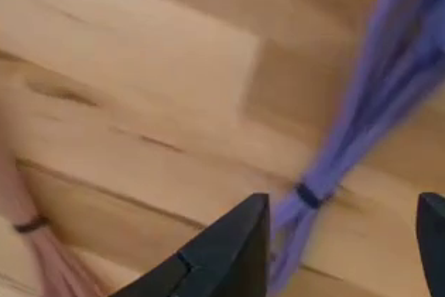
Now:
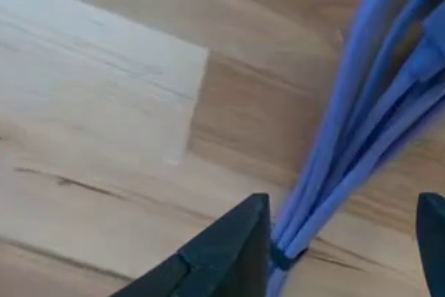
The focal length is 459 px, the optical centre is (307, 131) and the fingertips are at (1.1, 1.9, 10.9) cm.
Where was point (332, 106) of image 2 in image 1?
[353, 83]
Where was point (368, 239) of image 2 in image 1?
[382, 187]
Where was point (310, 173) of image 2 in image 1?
[335, 131]
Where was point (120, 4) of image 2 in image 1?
[195, 1]
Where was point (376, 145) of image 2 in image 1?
[386, 113]
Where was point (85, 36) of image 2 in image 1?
[168, 25]
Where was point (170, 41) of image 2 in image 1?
[230, 30]
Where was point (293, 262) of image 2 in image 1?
[321, 203]
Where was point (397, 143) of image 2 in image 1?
[403, 112]
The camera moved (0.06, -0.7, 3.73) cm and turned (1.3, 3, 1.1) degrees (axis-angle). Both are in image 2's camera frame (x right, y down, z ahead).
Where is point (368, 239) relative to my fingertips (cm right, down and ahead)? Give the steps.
Same point in image 1: (382, 187)
Lens distortion: small
Without the rotation = (382, 187) rotated by (-1.3, -3, -1.1) degrees = (359, 196)
Disparity in y = 196 − 239 = -43 px
Pixels from centre = 196 − 131 = 65 px
Depth = (focal length × move down − pixels from centre × move ahead) / disparity = (459 × (-0.7) − 65 × 3.73) / (-43) = (-321.3 − 242.45) / (-43) = -563.75 / (-43) = 13.1 cm
Right of the camera = (x − centre x) × depth / focal length = (368 − 307) × 13.1 / 459 = 1.7 cm
Down from the camera = (y − centre y) × depth / focal length = (239 − 131) × 13.1 / 459 = 3.1 cm
From the fingertips = (right, down, depth) − fingertips = (1.7, 3.1, 13.1) − (1.1, 1.9, 10.9) = (0.6, 1.2, 2.2) cm
Between the fingers? no
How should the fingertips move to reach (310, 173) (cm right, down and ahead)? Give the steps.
Same point in image 1: (335, 131)
Lens distortion: small
Without the rotation = (335, 131) rotated by (-1.3, -3, -1.1) degrees = (311, 141)
Disparity in y = 141 − 173 = -32 px
Pixels from centre = 141 − 131 = 10 px
Depth = (focal length × move down − pixels from centre × move ahead) / disparity = (459 × (-0.7) − 10 × 3.73) / (-32) = (-321.3 − 37.3) / (-32) = -358.6 / (-32) = 11.2 cm
Right of the camera = (x − centre x) × depth / focal length = (310 − 307) × 11.2 / 459 = 0.1 cm
Down from the camera = (y − centre y) × depth / focal length = (173 − 131) × 11.2 / 459 = 1.0 cm
From the fingertips = (right, down, depth) − fingertips = (0.1, 1.0, 11.2) − (1.1, 1.9, 10.9) = (-1.0, -0.9, 0.3) cm
Between the fingers? maybe
